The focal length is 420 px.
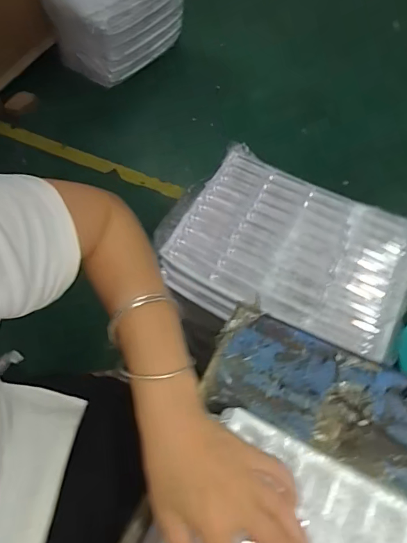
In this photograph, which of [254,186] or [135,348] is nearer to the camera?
[135,348]

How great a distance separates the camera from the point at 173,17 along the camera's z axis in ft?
5.002

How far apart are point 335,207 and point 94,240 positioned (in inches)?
24.09

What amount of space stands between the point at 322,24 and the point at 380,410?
1.872 metres

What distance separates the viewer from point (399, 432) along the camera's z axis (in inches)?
17.14

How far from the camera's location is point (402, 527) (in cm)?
34.4

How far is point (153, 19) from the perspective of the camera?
143.8 centimetres

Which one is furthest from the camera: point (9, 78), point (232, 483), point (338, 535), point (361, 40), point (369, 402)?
point (361, 40)

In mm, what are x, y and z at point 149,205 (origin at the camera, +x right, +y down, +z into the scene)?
(-173, -221, 1327)

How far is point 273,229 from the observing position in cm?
79.7

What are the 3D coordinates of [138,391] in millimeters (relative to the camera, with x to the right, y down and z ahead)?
(-49, 86, 329)

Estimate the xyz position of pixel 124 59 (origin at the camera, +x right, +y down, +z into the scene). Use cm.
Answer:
(-28.8, -77.8, 144.0)

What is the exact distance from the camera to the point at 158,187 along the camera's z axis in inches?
52.99

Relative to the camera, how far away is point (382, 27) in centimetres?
176.8

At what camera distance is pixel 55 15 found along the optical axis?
51.95 inches

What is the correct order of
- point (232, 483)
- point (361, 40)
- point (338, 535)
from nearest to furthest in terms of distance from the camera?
point (232, 483) < point (338, 535) < point (361, 40)

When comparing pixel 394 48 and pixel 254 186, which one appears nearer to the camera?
pixel 254 186

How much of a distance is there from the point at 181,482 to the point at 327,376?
0.214 metres

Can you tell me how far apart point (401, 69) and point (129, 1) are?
1.253 meters

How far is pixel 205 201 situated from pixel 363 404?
1.623ft

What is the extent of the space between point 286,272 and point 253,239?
89mm

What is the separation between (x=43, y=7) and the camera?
4.311 feet

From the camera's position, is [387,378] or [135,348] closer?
[135,348]
